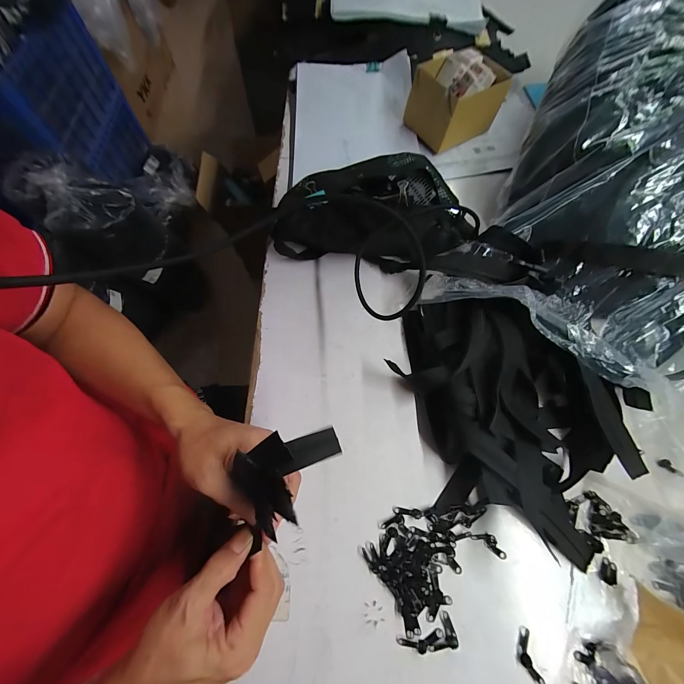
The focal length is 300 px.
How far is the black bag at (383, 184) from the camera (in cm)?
40.9
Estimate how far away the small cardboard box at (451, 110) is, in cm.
50.9
